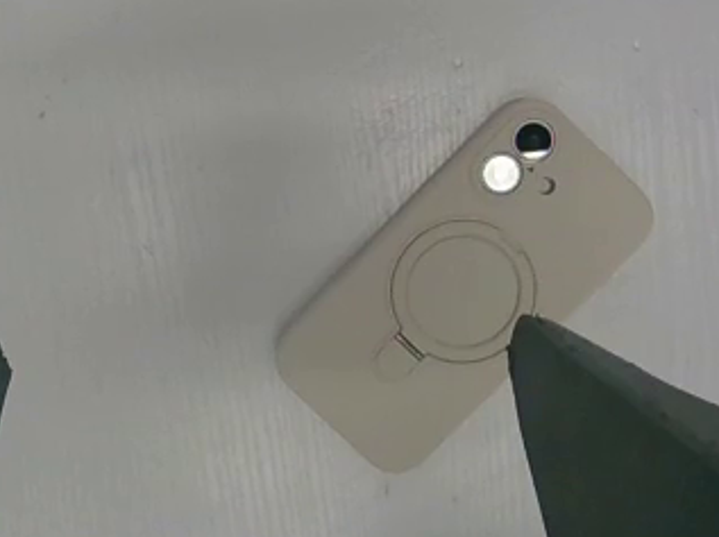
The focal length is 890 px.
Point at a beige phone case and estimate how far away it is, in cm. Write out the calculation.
Position in the image: (393, 352)
Edge pixels: (327, 420), (598, 150)
Size in pixels = √((598 - 327)² + (420 - 150)²) = 383 px
Actual size ≈ 14.9 cm
Depth = focal length · actual size / size in pixels = 890 · 14.9 / 383 = 34.6 cm
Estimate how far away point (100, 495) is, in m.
0.367
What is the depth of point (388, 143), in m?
0.349
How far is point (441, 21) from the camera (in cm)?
34.4
